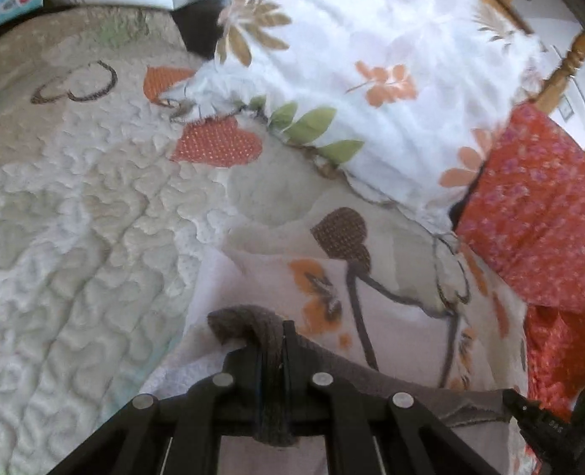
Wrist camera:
The z-distance from the camera to the spot at pixel (446, 286) is 302 mm.
Of the spot at pixel (66, 189) and the spot at pixel (372, 288), the one with the larger depth is the spot at pixel (372, 288).
The camera sees the spot at pixel (81, 278) at a depth of 121 mm.
In terms of distance to the camera, between the spot at pixel (116, 68) and the spot at pixel (147, 279) the larger belongs to the spot at pixel (116, 68).
